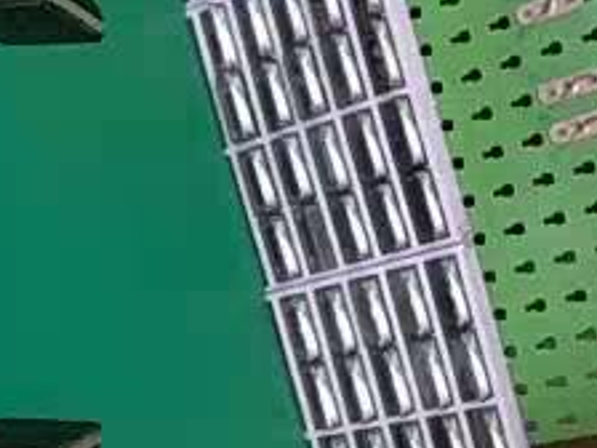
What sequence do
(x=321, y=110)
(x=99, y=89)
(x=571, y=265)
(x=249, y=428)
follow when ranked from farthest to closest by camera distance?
(x=571, y=265) → (x=321, y=110) → (x=249, y=428) → (x=99, y=89)

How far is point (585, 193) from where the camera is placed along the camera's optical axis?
0.66 m

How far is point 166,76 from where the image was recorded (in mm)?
605

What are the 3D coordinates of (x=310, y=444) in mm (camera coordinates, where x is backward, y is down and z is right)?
(-645, 247, 14)

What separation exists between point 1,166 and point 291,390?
375 mm

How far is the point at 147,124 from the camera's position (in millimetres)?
560

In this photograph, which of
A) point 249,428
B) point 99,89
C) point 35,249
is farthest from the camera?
point 249,428

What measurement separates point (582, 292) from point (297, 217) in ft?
1.20

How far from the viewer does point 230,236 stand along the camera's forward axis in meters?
0.62

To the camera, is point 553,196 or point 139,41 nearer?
point 139,41

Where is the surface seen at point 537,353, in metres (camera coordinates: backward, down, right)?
(-0.694, 0.164, 0.301)

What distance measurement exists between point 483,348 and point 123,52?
0.45 meters

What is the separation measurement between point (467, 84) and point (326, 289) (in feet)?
1.03

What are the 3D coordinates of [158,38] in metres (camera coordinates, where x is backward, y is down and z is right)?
(-0.610, -0.189, -0.140)

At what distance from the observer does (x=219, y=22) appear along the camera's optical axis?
0.65 meters

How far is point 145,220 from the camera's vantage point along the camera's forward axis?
0.52 m

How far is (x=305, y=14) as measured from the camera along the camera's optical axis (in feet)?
2.01

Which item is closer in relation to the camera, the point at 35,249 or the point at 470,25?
the point at 35,249

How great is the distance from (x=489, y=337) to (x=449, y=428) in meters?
0.10

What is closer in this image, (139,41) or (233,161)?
(139,41)

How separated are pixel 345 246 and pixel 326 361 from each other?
0.13m

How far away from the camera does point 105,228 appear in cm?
47.7

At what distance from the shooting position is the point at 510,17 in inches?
26.74
